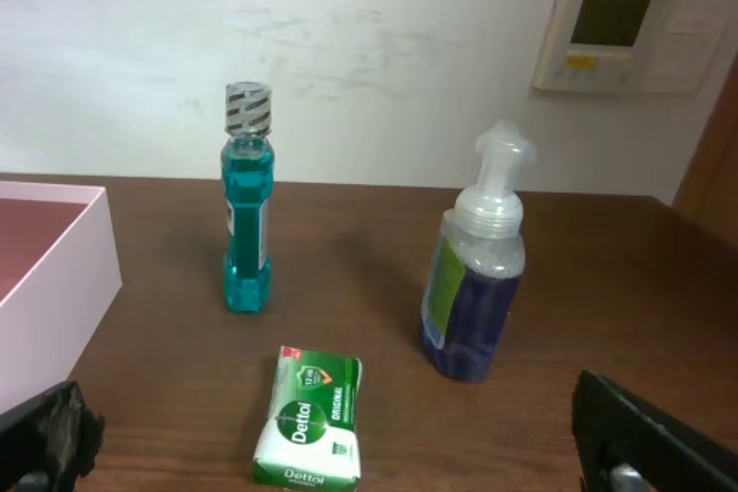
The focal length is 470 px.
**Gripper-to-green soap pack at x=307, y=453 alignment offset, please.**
0.1 in to the left; 5.2 in down

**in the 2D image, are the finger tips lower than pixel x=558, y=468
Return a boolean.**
False

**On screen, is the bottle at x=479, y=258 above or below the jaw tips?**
Above

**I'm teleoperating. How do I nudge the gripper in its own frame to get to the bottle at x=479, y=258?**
4.2 in to the right; 2.5 in down; 7.5 in forward

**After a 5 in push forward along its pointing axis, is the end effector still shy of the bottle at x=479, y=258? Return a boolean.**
True

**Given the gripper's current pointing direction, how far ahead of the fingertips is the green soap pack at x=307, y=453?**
4.0 in

